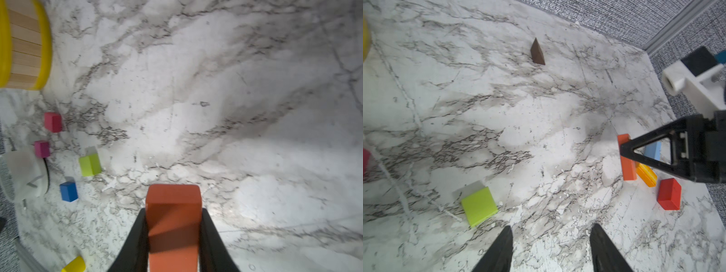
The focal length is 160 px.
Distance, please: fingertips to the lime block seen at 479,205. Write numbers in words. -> Eleven centimetres.
